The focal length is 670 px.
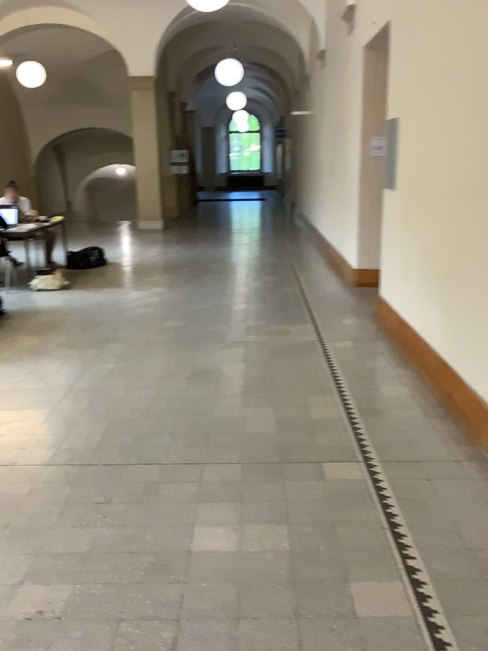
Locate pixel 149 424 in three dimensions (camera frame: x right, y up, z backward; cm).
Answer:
(-55, -58, -394)

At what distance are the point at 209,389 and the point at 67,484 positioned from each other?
1.44m

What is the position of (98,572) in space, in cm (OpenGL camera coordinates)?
(-54, -93, -251)

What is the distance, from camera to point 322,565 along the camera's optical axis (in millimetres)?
2543

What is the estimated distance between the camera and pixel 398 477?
10.6ft

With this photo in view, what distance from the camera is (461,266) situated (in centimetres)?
380

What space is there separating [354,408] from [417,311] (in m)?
1.11

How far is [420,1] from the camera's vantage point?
181 inches

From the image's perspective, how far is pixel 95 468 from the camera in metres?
3.38

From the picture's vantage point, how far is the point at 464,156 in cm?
371

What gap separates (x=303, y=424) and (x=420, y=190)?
1.93 metres

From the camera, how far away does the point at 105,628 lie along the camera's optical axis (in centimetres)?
220

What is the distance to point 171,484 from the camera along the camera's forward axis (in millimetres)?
3215

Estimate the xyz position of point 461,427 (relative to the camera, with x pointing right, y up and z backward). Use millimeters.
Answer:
(1230, -577, -3773)

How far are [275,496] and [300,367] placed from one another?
6.28 ft

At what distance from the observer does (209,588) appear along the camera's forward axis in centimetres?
242

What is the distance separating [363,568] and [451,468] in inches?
40.4
